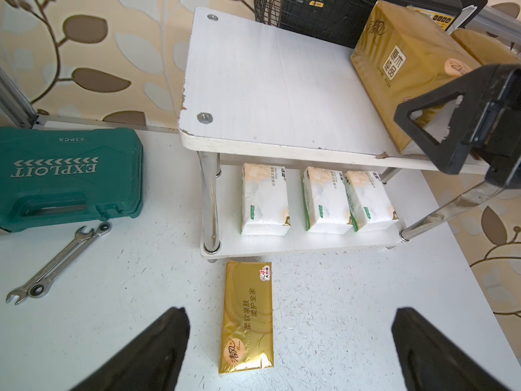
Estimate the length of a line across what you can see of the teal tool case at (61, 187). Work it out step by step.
Actual size ~ 18.0 cm
Opposite edges: (61, 131), (61, 223)
Size in pixels = 223 - 131 = 92 px
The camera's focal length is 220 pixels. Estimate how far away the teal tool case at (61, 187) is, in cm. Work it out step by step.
Distance = focal length * actual size / size in pixels = 220 * 18.0 / 92 = 43.0 cm
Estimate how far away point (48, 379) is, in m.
0.312
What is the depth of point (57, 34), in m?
0.402
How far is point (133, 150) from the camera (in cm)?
46.1
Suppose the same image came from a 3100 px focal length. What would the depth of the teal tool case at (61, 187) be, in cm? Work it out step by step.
Distance = focal length * actual size / size in pixels = 3100 * 18.0 / 92 = 606.5 cm
